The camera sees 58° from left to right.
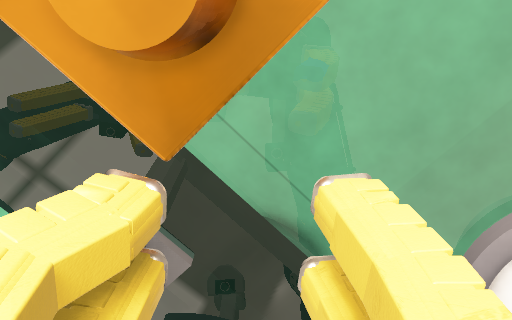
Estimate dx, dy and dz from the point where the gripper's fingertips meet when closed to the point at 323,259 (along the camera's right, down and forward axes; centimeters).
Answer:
(2.8, 0.8, 0.7)

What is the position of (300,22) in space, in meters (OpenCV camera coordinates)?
(0.014, -0.042, 0.141)

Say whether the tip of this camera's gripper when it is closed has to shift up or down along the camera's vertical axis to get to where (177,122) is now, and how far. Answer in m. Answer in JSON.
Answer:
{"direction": "up", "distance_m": 0.037}

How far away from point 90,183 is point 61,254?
1.13 inches

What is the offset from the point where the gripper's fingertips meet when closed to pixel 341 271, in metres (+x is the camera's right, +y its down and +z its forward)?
(0.033, 0.011, 0.001)

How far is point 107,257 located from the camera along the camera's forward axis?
0.348 feet

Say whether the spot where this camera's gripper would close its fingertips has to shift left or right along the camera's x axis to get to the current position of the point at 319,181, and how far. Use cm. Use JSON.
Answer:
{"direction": "right", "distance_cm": 2.5}

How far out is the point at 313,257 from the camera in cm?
15.2

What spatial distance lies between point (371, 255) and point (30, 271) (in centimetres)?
7.2

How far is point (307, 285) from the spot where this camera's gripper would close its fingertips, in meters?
0.03

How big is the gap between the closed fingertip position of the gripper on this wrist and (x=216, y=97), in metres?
0.05

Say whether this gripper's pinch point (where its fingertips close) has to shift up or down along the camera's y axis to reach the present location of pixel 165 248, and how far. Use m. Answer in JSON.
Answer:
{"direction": "down", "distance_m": 0.023}

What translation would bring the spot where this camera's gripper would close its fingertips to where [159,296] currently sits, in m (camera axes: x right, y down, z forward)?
(-0.024, 0.018, 0.000)

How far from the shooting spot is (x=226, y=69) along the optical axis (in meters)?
0.15

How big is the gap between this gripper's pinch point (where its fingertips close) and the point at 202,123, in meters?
0.04

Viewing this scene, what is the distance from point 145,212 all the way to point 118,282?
29 mm

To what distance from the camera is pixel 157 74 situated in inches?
5.86

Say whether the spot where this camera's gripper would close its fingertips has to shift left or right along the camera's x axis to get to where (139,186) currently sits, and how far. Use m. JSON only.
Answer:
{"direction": "left", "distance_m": 0.025}

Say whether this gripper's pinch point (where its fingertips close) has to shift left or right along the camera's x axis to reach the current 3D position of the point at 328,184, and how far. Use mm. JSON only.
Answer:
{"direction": "right", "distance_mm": 27}

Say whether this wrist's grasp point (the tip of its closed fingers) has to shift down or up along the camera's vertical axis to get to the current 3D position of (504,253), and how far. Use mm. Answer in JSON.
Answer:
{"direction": "down", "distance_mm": 22}
